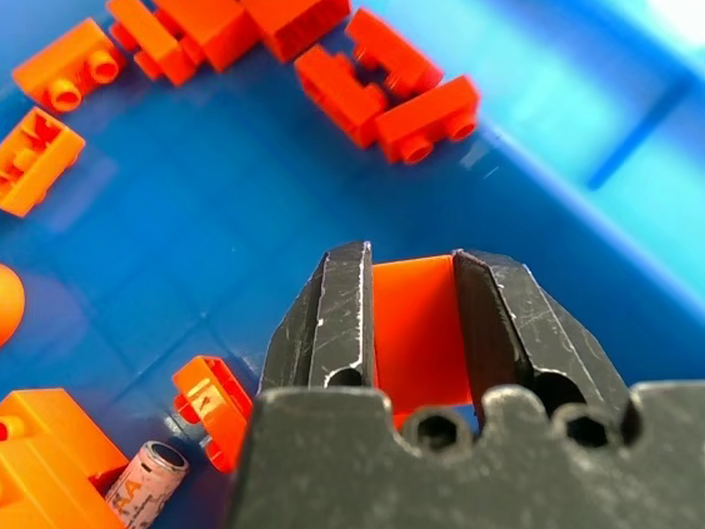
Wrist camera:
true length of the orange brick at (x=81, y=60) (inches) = 1.4
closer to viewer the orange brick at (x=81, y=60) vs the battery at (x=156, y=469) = battery
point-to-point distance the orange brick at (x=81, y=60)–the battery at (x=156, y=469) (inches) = 5.7
